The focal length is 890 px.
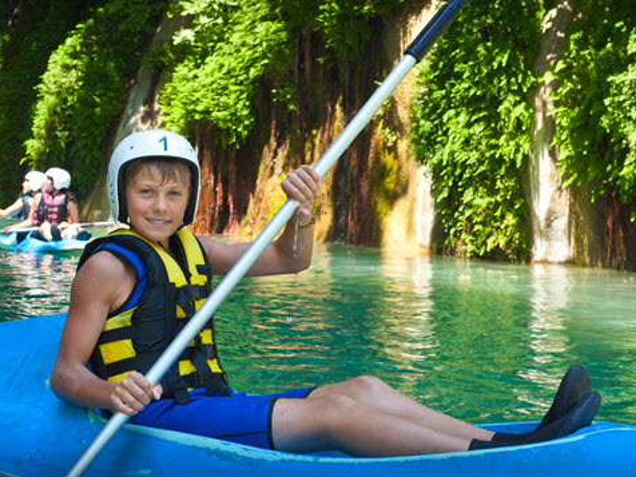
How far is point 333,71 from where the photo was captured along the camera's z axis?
14652 millimetres

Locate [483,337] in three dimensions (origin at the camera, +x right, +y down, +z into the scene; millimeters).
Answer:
(1006, 602, 5467)

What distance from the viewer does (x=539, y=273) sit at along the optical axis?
9.23 m

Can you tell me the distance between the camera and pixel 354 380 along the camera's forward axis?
273cm

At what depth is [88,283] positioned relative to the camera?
2.52 metres

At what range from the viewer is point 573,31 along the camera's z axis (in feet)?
31.6

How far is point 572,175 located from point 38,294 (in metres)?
5.74

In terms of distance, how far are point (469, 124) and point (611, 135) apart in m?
1.99

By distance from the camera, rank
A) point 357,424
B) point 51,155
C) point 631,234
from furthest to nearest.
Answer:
point 51,155
point 631,234
point 357,424

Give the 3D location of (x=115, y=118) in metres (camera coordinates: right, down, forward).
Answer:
(-4.54, -2.70, 19.98)

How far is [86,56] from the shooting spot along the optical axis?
1965 centimetres

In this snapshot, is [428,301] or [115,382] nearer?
[115,382]

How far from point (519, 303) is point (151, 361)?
4.70 m

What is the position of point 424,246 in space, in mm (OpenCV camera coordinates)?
(1450, 109, 12214)

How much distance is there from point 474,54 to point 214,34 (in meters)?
6.72

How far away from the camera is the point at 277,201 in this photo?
14.9 metres

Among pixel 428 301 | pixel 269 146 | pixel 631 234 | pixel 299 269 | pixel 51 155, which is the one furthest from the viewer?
pixel 51 155

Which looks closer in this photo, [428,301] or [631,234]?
[428,301]

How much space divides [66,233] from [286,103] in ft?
18.8

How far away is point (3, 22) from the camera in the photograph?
23726 millimetres

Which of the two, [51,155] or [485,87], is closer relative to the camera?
[485,87]

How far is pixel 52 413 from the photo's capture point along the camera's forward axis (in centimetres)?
286

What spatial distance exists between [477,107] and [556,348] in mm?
5953
